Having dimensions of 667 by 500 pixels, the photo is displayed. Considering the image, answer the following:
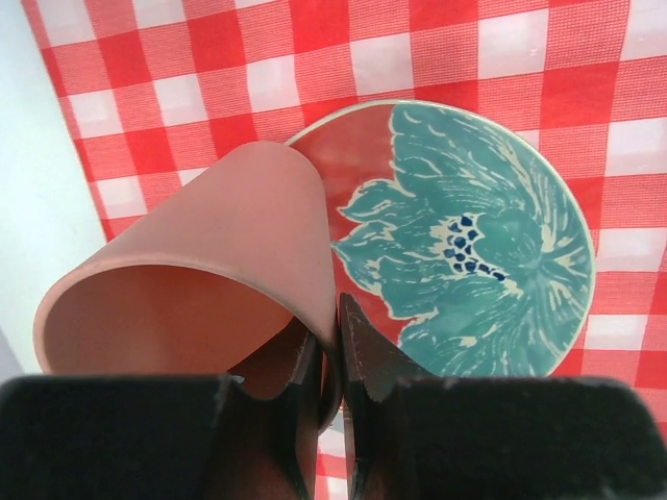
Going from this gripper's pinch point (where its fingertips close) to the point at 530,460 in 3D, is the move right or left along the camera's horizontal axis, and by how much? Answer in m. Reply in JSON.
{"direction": "right", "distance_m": 0.016}

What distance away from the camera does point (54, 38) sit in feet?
0.848

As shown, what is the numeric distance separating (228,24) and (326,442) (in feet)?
1.034

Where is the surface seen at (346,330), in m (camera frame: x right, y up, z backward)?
(0.003, -0.019, -0.106)

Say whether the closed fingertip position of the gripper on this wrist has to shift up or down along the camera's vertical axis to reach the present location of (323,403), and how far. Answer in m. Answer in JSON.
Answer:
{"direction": "down", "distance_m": 0.025}

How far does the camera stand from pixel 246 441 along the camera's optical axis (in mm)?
41

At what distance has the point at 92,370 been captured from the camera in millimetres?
128

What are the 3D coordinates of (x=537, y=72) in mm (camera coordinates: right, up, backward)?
(102, 93, -205)

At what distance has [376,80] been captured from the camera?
8.81 inches

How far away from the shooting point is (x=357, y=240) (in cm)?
26.0

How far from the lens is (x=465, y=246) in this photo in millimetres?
244

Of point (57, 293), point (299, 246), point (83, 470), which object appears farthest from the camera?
point (299, 246)

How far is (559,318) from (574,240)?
1.94 inches

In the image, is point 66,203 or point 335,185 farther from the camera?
point 66,203

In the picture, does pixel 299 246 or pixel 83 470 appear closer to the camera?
pixel 83 470

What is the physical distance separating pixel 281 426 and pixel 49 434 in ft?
0.078

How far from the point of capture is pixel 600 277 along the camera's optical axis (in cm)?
23.7

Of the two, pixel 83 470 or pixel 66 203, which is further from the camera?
pixel 66 203

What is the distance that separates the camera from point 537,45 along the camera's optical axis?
200 mm

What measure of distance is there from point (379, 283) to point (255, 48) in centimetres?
16.0

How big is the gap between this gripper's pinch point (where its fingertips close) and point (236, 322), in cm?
4.8

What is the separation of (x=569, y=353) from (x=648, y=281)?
0.064m

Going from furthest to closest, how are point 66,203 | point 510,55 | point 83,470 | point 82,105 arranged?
point 66,203 → point 82,105 → point 510,55 → point 83,470

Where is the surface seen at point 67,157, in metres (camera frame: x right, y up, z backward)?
(-0.196, 0.072, -0.295)

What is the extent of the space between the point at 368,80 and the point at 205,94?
10.2 centimetres

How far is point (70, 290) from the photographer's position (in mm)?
108

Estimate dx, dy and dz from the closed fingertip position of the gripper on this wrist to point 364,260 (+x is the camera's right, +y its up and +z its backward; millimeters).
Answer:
(20, 14, -114)
